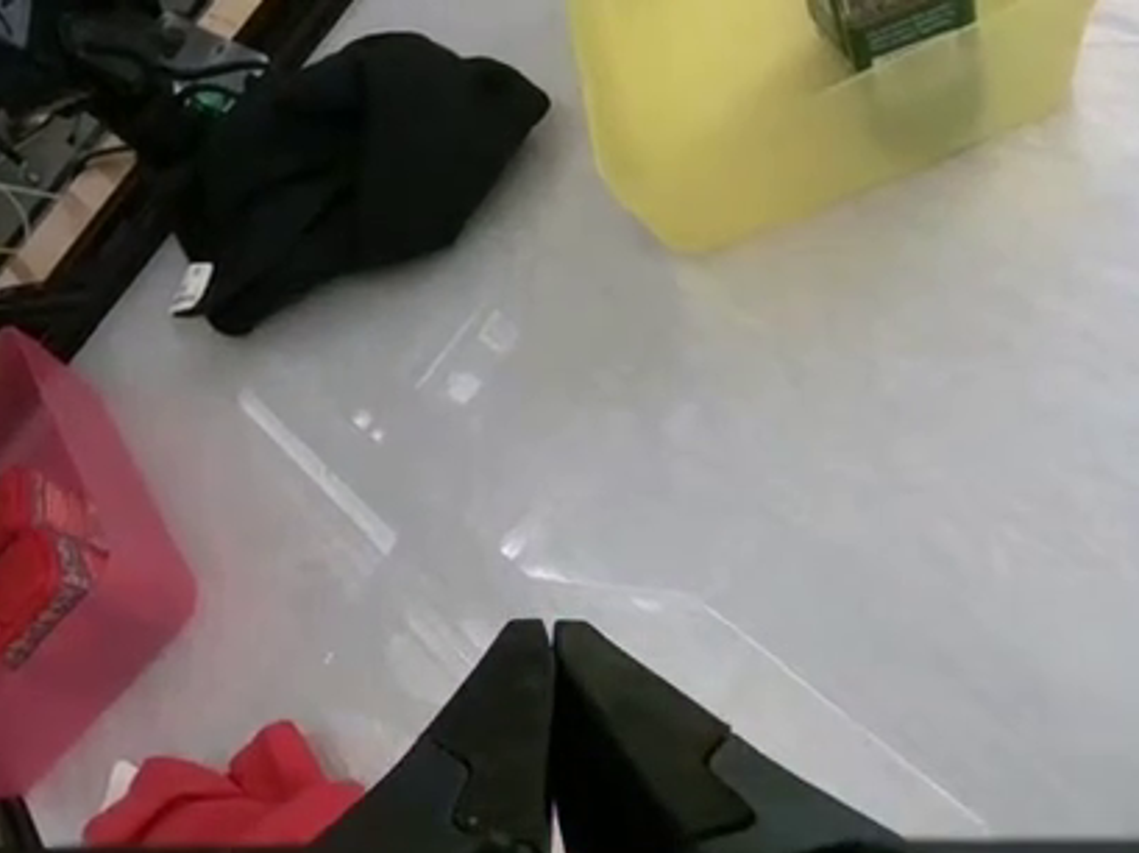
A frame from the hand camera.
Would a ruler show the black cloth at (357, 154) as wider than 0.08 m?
yes

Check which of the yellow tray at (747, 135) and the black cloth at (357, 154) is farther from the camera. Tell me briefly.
Looks like the black cloth.

